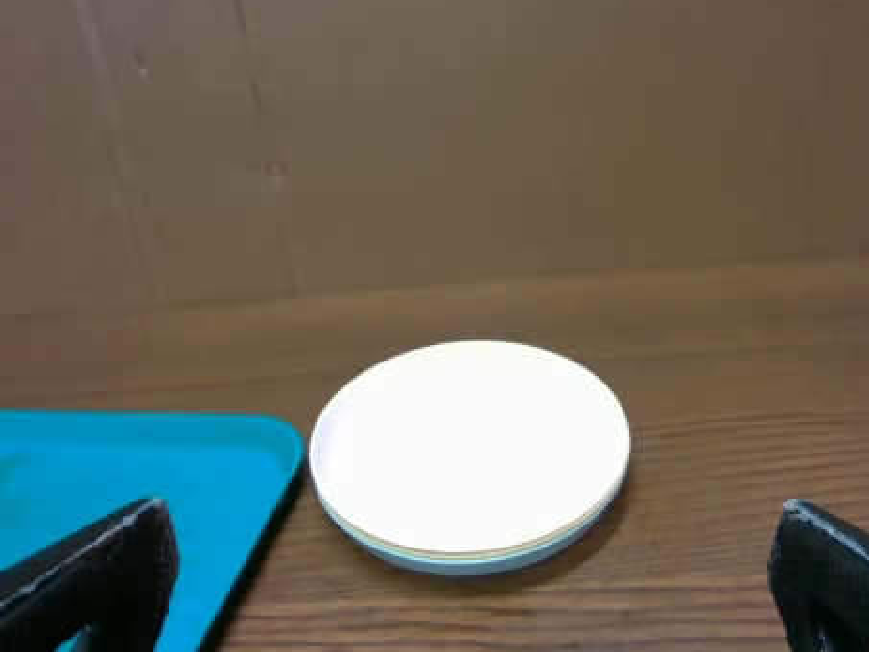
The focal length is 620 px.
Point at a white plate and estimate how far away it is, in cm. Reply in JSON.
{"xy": [469, 443], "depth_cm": 38.5}
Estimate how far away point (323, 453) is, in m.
0.360
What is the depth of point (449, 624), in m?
0.284
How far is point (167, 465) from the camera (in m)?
0.401
